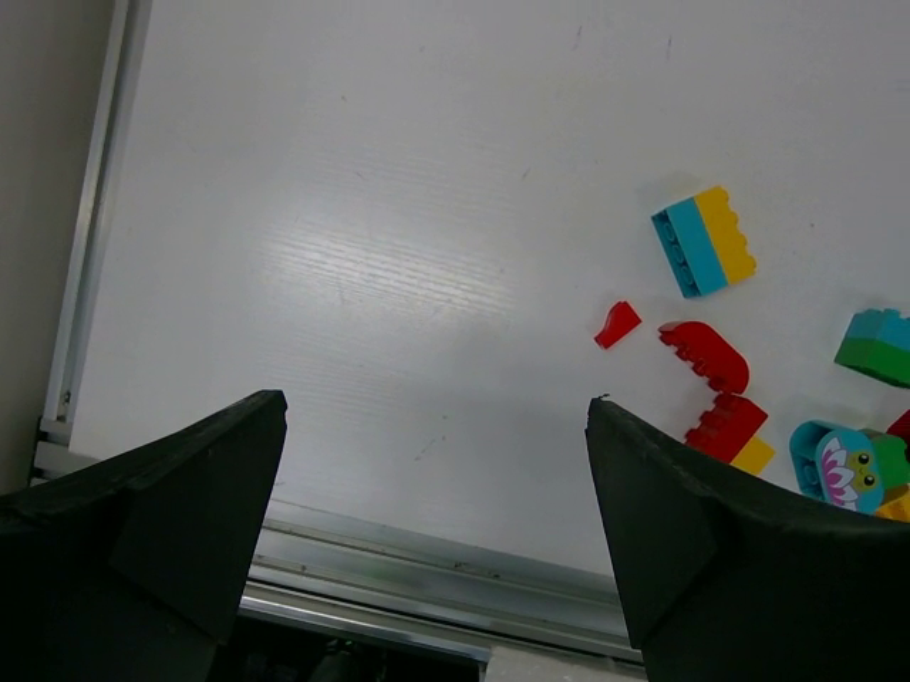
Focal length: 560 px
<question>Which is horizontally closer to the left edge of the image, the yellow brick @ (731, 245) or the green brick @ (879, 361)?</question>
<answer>the yellow brick</answer>
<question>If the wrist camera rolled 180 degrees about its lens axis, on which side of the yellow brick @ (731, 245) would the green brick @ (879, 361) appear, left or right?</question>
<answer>left</answer>
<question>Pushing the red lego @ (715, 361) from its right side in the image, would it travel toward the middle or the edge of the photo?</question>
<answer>the middle</answer>
